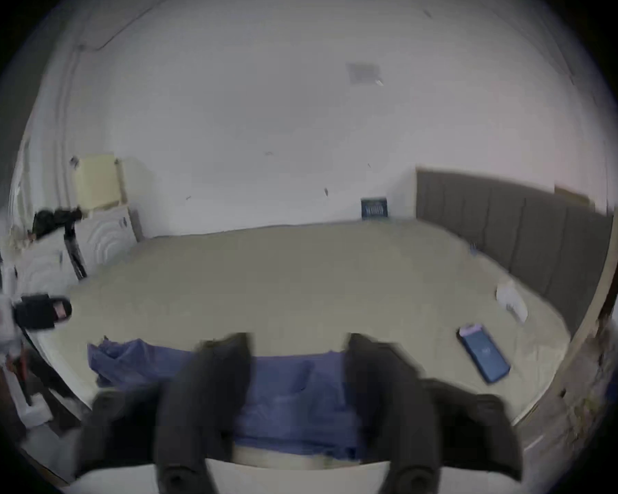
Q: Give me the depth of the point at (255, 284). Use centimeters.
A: ~58.6 centimetres
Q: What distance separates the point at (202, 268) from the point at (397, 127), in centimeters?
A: ~137.5 centimetres
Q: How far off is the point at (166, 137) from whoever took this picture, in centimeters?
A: ~103.9 centimetres
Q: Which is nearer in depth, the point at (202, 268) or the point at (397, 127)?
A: the point at (202, 268)
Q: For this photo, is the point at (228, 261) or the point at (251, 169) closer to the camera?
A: the point at (228, 261)
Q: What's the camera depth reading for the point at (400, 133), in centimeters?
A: ~105.9 centimetres
